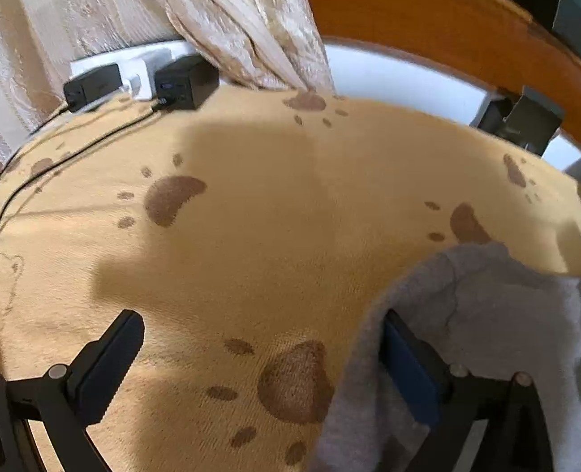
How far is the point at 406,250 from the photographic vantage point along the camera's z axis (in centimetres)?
16.0

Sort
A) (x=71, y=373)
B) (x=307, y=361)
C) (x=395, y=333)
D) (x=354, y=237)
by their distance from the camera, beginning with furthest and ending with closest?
1. (x=354, y=237)
2. (x=307, y=361)
3. (x=395, y=333)
4. (x=71, y=373)

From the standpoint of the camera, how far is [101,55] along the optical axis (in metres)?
0.225

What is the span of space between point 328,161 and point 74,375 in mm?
193

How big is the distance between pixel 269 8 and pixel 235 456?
306 millimetres

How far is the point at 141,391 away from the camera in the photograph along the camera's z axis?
0.106 m

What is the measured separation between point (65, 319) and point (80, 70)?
0.329m

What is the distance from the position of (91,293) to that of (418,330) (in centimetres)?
18.2

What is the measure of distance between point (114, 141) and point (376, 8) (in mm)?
276

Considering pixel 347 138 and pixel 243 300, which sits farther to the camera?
pixel 347 138

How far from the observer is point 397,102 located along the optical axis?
10.72 inches

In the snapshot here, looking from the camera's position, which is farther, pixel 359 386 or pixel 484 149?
pixel 484 149

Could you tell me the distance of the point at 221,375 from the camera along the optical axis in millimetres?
116

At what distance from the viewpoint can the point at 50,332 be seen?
112mm

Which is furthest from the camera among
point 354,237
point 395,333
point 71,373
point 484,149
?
point 484,149

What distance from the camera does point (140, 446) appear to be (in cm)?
9.0

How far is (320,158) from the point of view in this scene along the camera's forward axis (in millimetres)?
196

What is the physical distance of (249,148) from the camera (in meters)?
0.198

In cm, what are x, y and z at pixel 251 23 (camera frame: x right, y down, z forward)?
(-2.5, -16.3, 16.3)

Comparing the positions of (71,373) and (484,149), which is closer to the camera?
(71,373)

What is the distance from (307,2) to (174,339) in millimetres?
277

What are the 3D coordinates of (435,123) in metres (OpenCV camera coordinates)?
(0.153, -0.114, 0.239)

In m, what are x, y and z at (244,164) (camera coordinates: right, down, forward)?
(-0.032, -0.051, 0.189)
